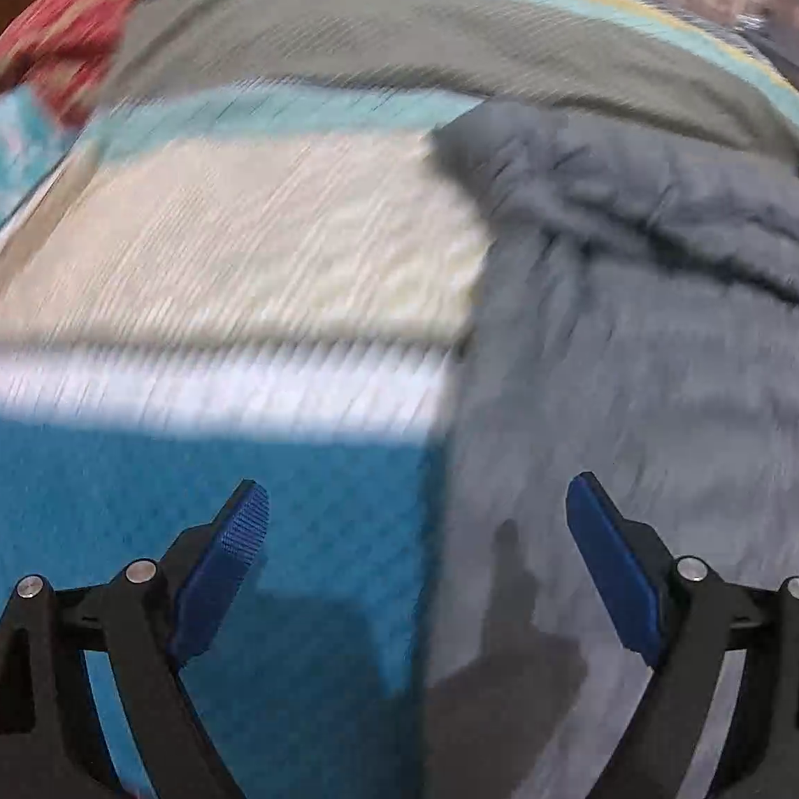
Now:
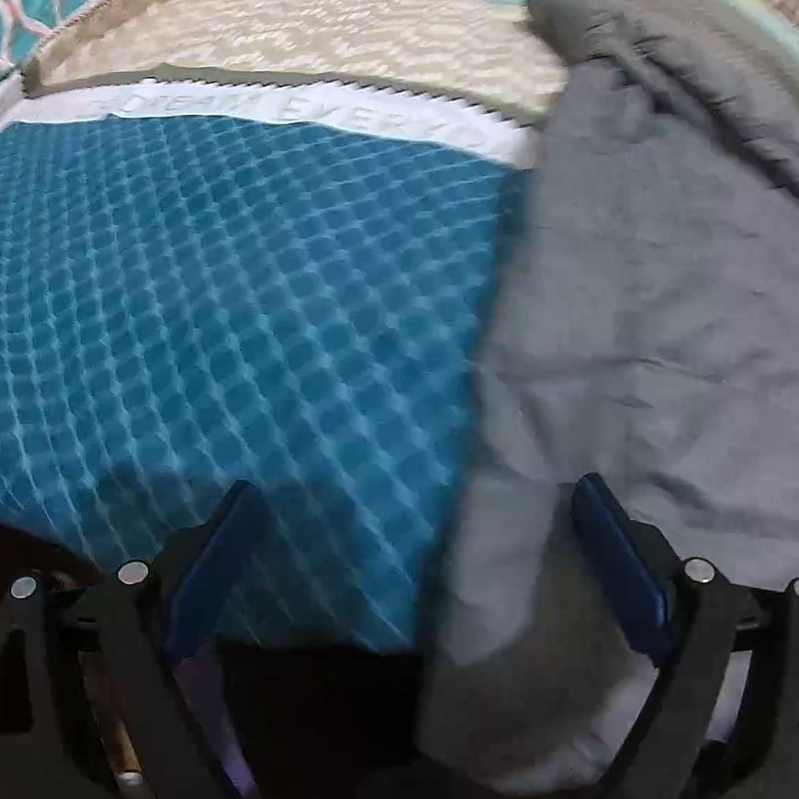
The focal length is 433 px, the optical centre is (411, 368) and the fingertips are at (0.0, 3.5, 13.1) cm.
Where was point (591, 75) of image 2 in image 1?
[509, 249]
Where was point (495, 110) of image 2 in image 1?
[411, 346]
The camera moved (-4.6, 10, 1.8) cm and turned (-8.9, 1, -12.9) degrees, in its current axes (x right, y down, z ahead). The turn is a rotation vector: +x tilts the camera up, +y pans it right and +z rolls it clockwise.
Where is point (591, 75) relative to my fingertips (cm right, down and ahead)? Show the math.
Same point in image 1: (509, 249)
Lens distortion: too large to triangulate
Depth ~ 21.1 cm
Right of the camera ~ 11.4 cm
Down from the camera ~ -18.7 cm
Offset = (right, down, depth) - fingertips = (11.4, -18.7, 21.1) - (0.0, 3.5, 13.1) = (11.4, -22.2, 8.0) cm
If I closed now, would that point be between the fingertips? no
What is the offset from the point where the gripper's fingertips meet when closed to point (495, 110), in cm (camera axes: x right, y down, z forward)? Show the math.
Same point in image 1: (411, 346)
Lens distortion: too large to triangulate
Depth ~ 21.6 cm
Right of the camera ~ 4.9 cm
Down from the camera ~ -15.0 cm
Offset = (right, down, depth) - fingertips = (4.9, -15.0, 21.6) - (0.0, 3.5, 13.1) = (4.9, -18.5, 8.5) cm
If I closed now, would that point be between the fingertips? no
